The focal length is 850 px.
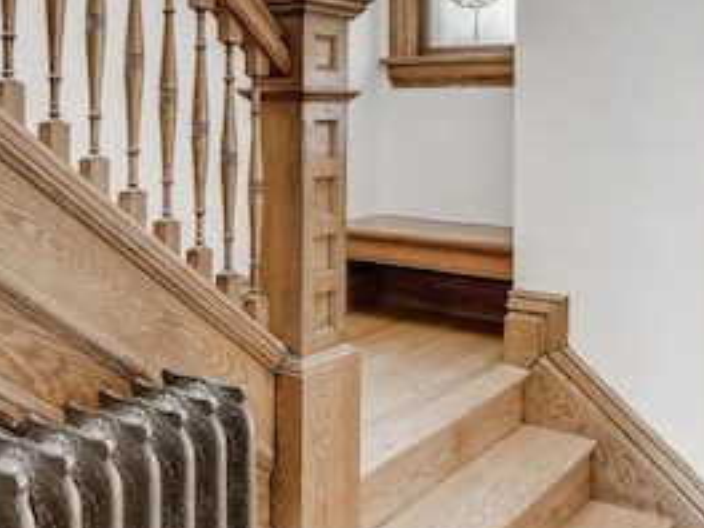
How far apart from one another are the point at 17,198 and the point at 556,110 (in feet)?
5.93

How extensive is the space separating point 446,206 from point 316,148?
1890 millimetres

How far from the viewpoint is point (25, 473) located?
1.22 m

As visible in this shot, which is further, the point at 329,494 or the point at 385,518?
the point at 385,518

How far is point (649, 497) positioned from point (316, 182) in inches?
61.1

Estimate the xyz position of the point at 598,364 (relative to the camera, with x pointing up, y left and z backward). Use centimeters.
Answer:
(-30, -78, -269)

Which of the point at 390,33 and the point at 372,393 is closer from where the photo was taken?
the point at 372,393

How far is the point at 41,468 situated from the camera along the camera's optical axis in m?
1.26

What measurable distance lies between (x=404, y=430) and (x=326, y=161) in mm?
910

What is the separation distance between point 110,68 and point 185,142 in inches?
15.0

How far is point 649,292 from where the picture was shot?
8.41 ft

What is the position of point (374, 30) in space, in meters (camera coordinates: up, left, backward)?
(1.03, -0.10, -3.61)

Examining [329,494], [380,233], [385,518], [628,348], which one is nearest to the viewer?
[329,494]

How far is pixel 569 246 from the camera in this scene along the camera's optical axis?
2.71 metres

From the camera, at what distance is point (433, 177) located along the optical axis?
3.58 metres

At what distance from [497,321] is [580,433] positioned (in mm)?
796

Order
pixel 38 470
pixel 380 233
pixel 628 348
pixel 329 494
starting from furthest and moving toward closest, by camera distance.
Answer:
pixel 380 233
pixel 628 348
pixel 329 494
pixel 38 470

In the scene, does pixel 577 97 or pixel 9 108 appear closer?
pixel 9 108

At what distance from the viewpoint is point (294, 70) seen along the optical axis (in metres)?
1.66

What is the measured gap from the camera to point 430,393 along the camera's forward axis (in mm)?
2669

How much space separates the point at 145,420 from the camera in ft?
4.61

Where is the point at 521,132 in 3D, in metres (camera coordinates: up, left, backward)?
(0.44, -0.57, -2.76)

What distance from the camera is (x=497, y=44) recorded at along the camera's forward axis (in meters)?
3.34
